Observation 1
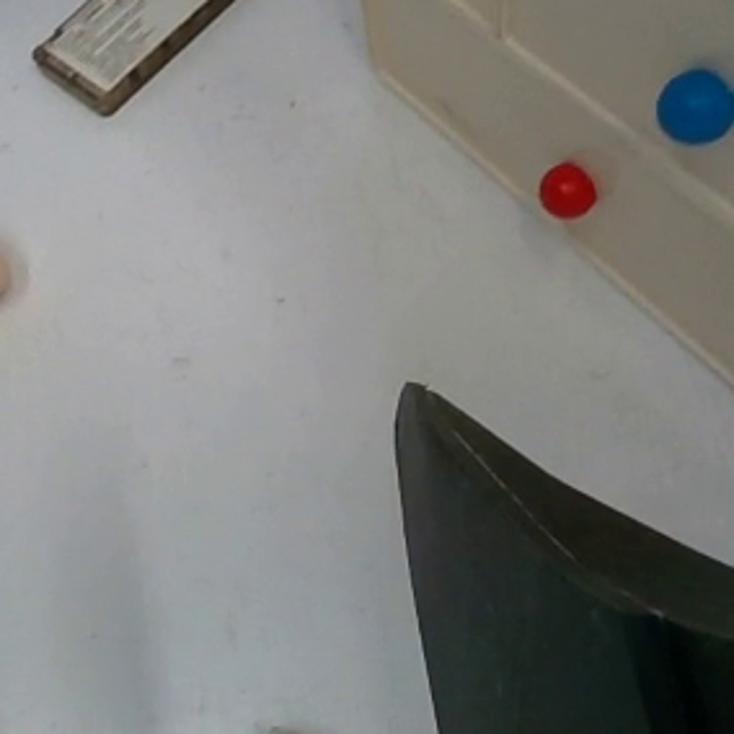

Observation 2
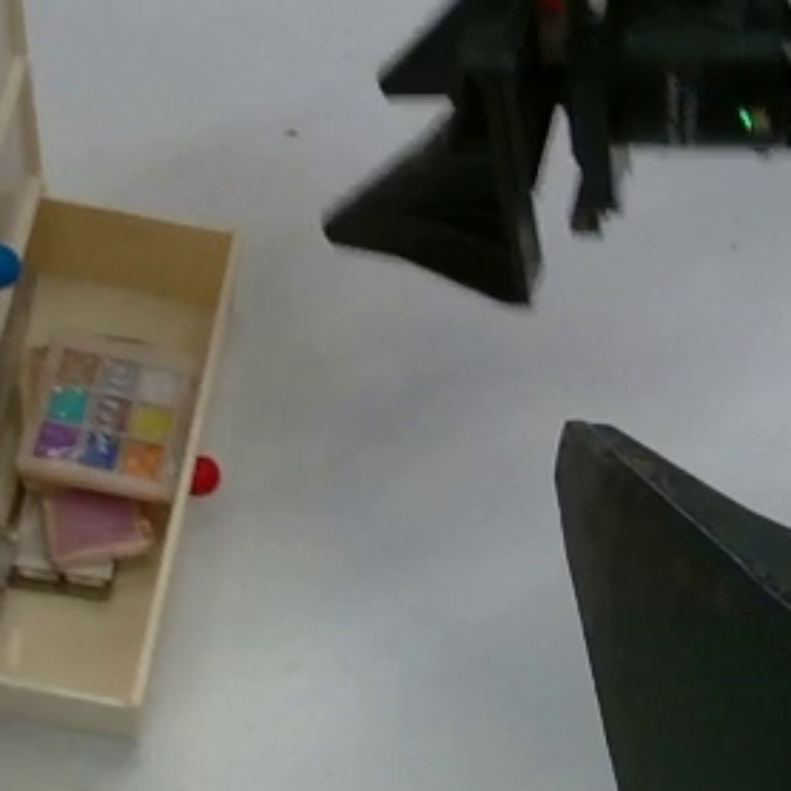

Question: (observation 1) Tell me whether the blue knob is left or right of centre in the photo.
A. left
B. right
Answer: B.

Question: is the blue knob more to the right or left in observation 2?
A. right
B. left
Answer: B.

